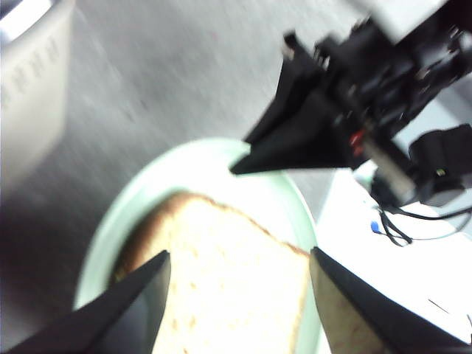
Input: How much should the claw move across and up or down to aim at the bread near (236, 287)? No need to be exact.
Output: The move is 0 centimetres left and 6 centimetres down.
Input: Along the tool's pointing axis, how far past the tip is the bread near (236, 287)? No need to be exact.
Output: 6 centimetres ahead.
